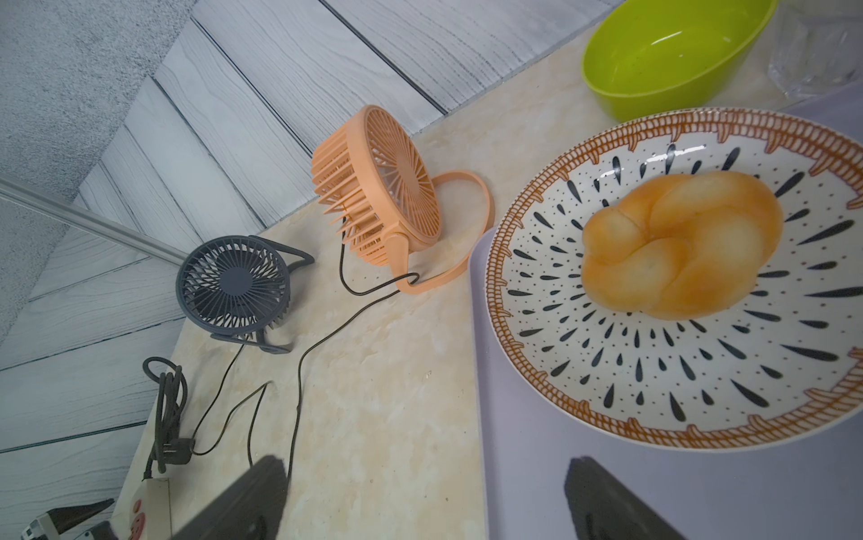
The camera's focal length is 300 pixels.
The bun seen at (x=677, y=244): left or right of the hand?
Should be right.
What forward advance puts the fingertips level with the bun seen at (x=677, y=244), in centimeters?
About 10.0 cm along the axis.
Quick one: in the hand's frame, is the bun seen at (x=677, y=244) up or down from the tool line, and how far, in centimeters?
Shift 3.3 cm up.
